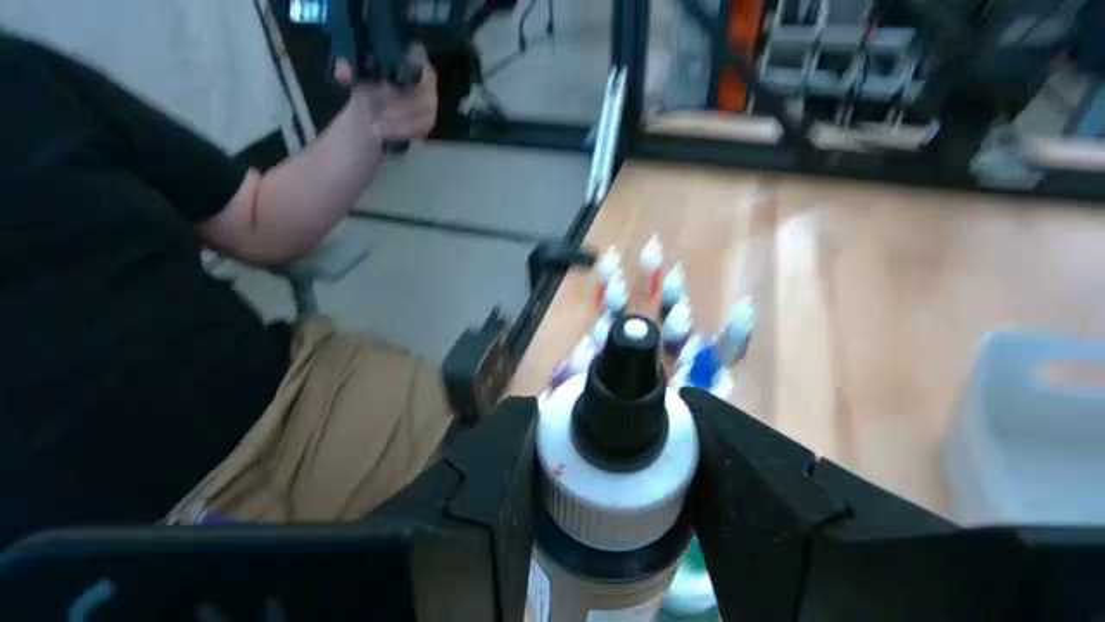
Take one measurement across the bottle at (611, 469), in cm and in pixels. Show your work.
True size: about 2.4 cm
Edge pixels: (539, 466), (693, 473)
Apparent size = sqrt((693 - 539)^2 + (473 - 466)^2) = 154 px
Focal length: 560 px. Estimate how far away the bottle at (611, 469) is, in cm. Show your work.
Depth = focal length * true size / apparent size = 560 * 2.4 / 154 = 8.7 cm
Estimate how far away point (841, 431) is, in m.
0.365
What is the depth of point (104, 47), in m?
1.611
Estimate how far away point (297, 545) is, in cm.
3.5
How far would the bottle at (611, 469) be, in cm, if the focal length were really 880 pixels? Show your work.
Depth = focal length * true size / apparent size = 880 * 2.4 / 154 = 13.7 cm
